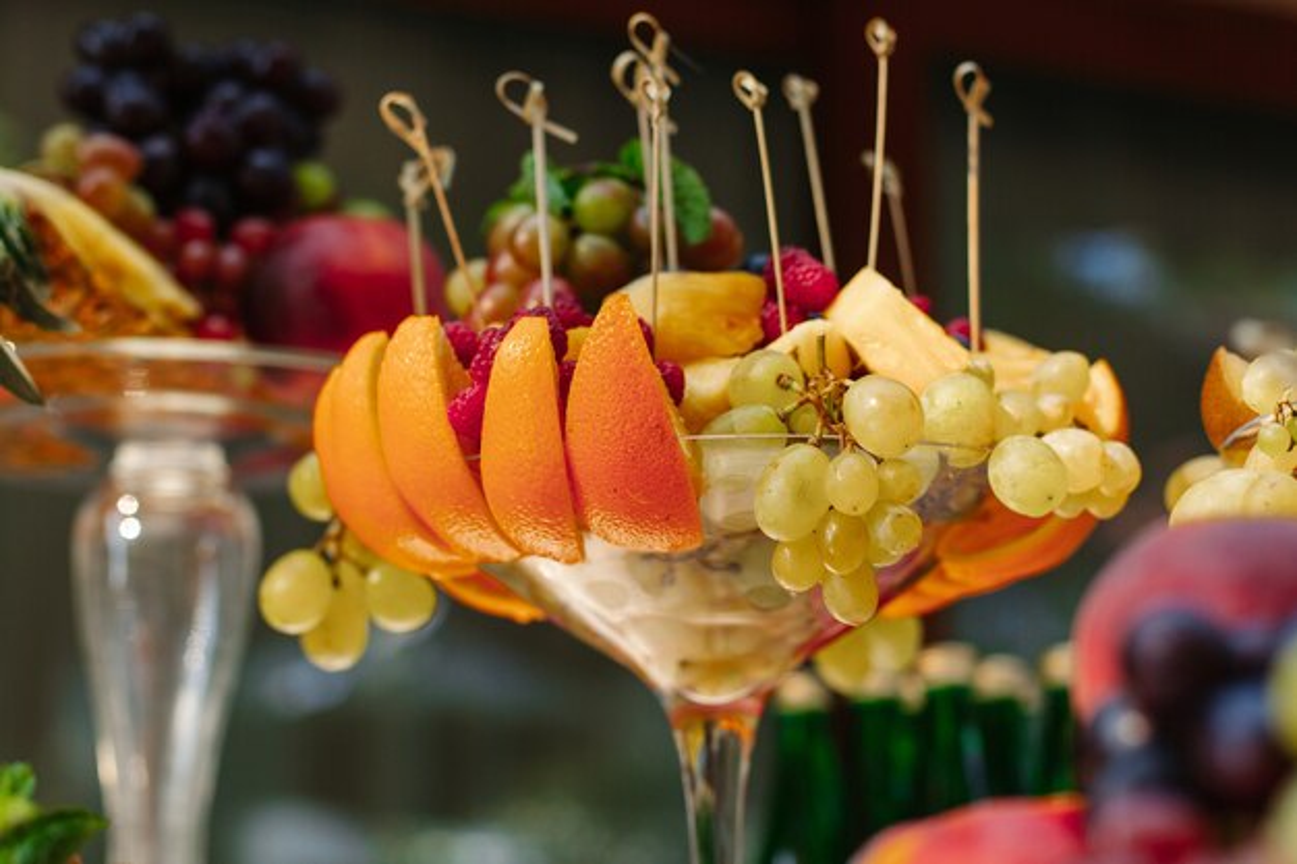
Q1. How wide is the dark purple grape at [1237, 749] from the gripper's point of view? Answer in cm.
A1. ~2.1 cm

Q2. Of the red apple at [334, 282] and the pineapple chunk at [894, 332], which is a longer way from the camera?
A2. the red apple

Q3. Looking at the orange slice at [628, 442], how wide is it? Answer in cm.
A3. ~3.1 cm

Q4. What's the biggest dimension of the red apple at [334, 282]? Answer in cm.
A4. ~7.6 cm

